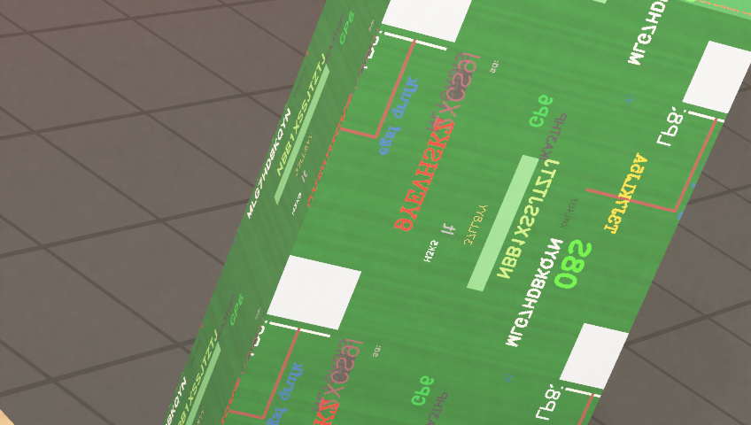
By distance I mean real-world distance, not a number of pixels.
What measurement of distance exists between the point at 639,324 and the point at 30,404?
25.3 cm

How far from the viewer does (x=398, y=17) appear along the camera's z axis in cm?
69.3

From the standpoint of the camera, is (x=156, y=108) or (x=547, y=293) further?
(x=156, y=108)

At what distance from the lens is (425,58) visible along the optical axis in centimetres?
70.0

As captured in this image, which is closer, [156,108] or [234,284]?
[234,284]

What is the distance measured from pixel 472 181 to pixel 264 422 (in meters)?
0.078

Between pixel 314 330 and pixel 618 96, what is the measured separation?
0.294 feet

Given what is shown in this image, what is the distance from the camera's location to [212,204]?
947mm

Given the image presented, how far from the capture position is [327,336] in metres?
0.729

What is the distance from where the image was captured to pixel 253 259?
74.1 centimetres

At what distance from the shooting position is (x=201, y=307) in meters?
0.882

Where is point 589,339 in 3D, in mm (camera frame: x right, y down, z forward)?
(51, 30, 745)

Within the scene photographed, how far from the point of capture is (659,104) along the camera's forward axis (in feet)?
2.355

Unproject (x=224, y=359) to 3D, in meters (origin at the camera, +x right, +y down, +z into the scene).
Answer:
(-0.036, 0.035, 0.745)

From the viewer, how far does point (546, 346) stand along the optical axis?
743 mm

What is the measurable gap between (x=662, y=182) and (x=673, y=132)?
0.013m

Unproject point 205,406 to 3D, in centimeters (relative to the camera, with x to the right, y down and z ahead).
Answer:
(-4.1, 4.7, 75.1)

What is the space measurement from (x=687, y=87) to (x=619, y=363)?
245mm

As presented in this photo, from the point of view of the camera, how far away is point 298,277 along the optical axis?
2.362 feet

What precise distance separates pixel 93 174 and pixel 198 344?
0.179 metres
